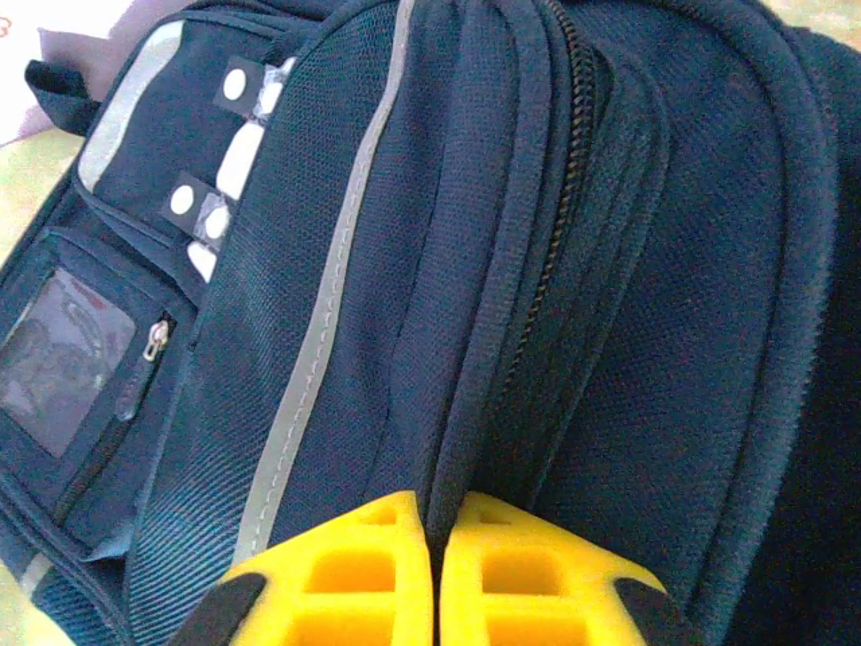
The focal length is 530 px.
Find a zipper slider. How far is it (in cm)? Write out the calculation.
Pixel: (132, 393)
Edge pixels: (120, 420), (167, 320)
Apparent size = sqrt((167 - 120)^2 + (420 - 320)^2) = 110 px
True size ≈ 5.2 cm
Distance from the camera = focal length * true size / apparent size = 530 * 5.2 / 110 = 25.1 cm
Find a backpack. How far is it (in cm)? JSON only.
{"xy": [628, 162], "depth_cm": 9.3}
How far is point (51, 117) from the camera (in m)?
0.370
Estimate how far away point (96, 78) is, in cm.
37.1
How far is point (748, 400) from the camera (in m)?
0.087
